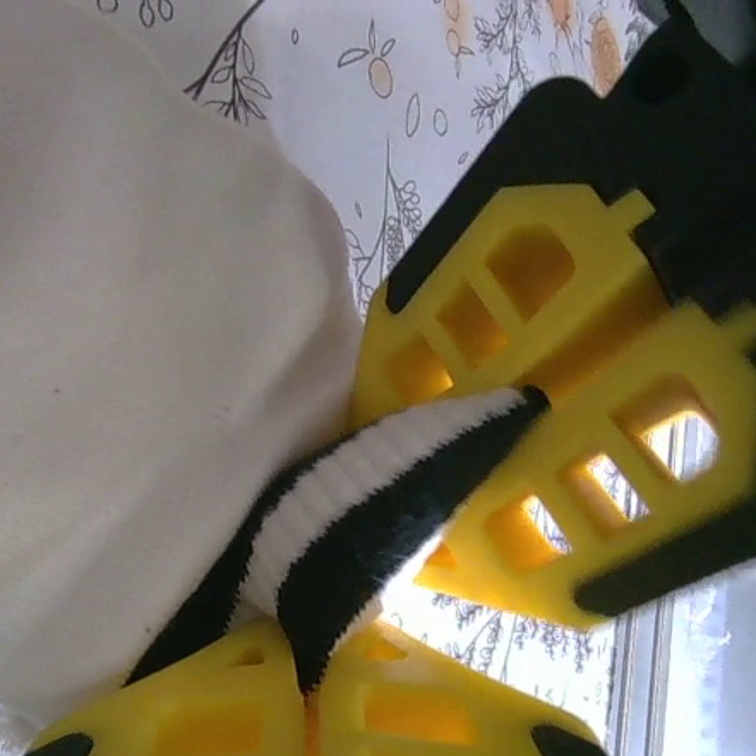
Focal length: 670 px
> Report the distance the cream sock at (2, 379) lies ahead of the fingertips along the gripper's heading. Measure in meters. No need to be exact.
About 0.01 m
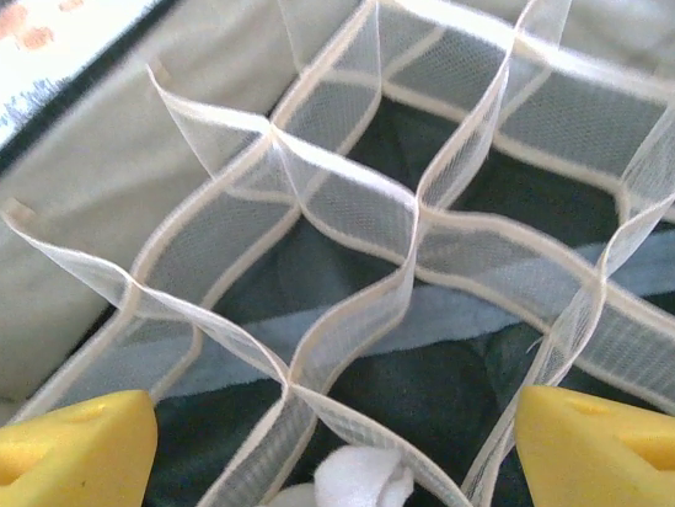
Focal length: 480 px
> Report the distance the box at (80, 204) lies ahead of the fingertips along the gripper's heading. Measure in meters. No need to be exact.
About 0.12 m
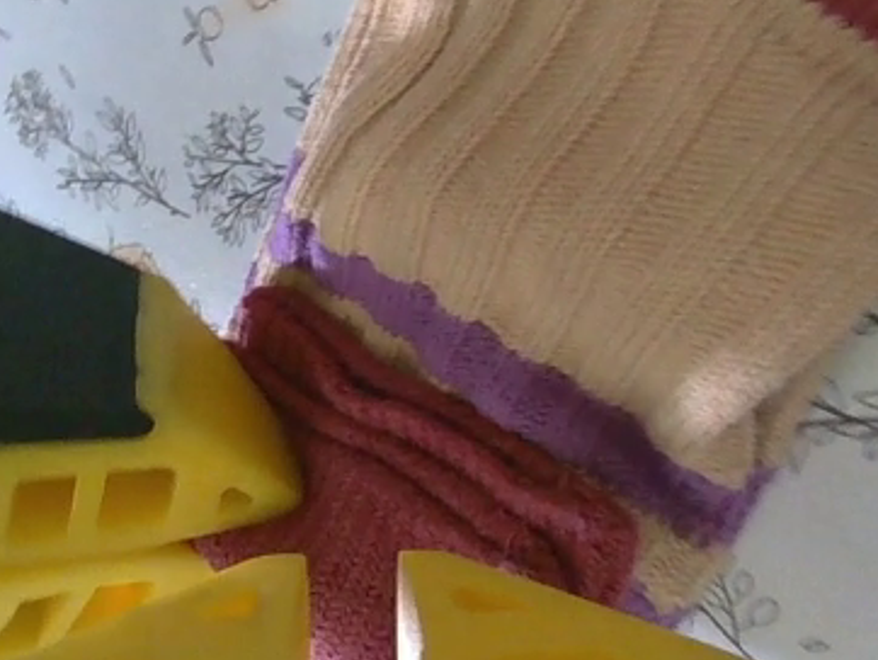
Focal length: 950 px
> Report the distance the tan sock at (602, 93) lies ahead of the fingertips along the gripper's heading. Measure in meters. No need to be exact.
About 0.04 m
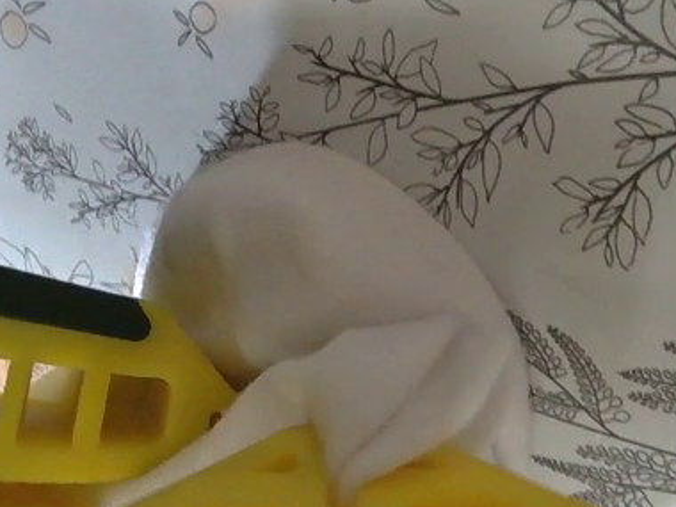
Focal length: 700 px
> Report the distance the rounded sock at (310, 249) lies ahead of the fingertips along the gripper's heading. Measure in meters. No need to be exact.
About 0.02 m
